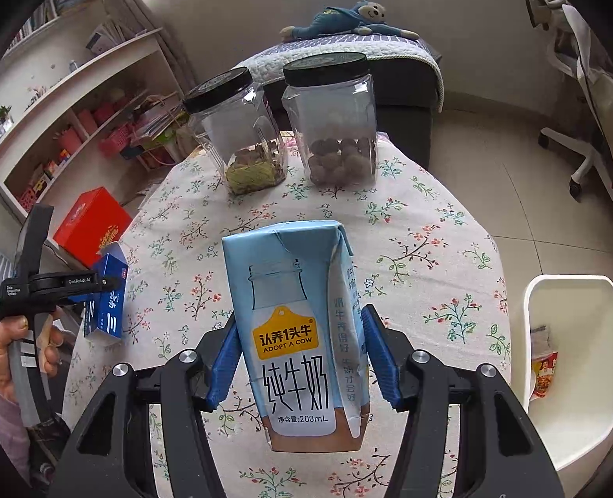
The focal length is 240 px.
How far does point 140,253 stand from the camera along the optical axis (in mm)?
339

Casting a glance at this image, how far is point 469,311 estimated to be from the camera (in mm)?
178

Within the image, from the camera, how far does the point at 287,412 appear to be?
0.087 metres

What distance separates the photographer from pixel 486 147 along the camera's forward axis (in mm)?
657

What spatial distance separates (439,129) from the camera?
760mm

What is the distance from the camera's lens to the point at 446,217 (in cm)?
24.7

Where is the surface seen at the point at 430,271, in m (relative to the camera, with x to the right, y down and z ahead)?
(0.119, 0.022, 0.210)

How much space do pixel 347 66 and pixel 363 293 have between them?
216mm

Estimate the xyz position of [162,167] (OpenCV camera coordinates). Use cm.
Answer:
(-82.4, -46.8, 115.3)

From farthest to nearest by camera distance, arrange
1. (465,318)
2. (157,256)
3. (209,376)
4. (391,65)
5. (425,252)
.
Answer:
(391,65) → (157,256) → (425,252) → (465,318) → (209,376)

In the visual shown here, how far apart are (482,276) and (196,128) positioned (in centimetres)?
36.4

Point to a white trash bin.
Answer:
[572, 366]

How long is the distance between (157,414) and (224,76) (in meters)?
0.412

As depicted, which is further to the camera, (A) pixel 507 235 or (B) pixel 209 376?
(A) pixel 507 235

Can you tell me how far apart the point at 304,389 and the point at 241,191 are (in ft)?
0.999

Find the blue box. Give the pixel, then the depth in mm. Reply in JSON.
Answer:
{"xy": [106, 303], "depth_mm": 212}

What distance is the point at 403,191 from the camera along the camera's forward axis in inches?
10.94

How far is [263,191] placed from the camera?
13.21 inches

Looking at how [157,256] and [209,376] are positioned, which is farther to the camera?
[157,256]

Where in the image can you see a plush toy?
(345,17)
